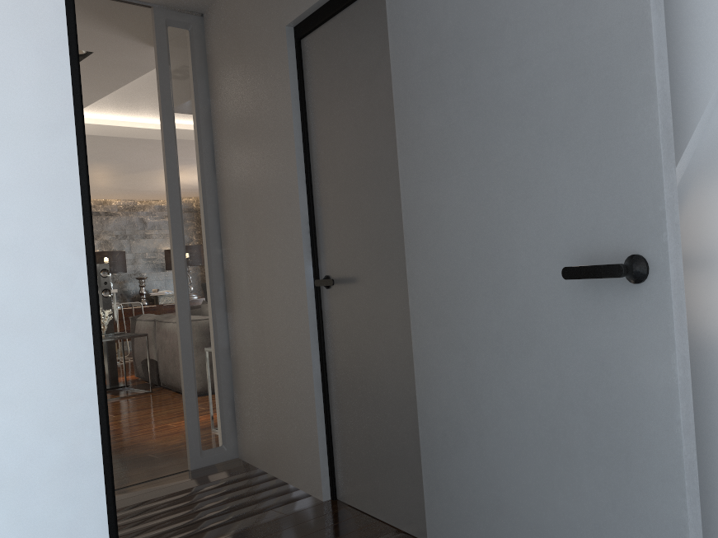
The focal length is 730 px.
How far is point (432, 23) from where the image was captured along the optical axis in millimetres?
1968

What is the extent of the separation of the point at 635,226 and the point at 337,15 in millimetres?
1892

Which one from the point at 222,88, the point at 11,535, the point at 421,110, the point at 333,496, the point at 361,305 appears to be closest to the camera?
the point at 11,535

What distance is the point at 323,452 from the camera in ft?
10.6

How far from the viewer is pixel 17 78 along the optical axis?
4.86ft

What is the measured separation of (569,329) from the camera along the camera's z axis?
1.59 meters

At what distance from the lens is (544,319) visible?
5.44 feet

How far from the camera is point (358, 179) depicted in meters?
2.87

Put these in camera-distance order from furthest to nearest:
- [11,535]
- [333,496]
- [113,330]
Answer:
[113,330], [333,496], [11,535]

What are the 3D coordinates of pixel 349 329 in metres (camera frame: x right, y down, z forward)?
(-0.04, 0.25, 3.02)

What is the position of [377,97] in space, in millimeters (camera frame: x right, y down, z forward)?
(70, -636, 2704)

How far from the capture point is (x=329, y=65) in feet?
9.90

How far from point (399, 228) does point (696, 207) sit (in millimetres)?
1289

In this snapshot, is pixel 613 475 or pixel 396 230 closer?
pixel 613 475

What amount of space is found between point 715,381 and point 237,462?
3.09 m

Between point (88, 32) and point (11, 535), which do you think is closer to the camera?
point (11, 535)

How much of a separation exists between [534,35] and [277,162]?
6.40ft

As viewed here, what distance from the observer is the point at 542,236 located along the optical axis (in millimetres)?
1644

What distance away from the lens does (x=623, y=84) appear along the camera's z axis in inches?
55.6

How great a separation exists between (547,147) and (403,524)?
5.59ft

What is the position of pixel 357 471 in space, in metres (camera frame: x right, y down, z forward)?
(-0.01, 0.85, 3.04)

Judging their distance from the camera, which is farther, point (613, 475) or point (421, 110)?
point (421, 110)

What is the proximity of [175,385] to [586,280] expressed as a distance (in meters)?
5.81
